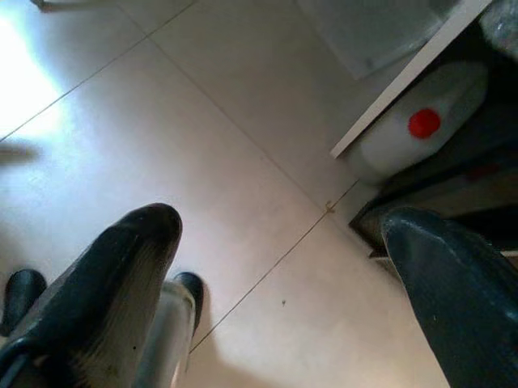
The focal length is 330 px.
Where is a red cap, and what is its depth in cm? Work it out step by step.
Location: (425, 123)
Edge pixels: (414, 114), (433, 133)
Size in the image = sqrt((433 - 414)**2 + (133 - 114)**2) = 27 px
Actual size ~ 4.2 cm
Depth = focal length * actual size / size in the image = 330 * 4.2 / 27 = 51.3 cm
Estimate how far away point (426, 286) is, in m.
0.081
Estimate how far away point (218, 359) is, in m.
0.646
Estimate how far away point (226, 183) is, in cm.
70.4
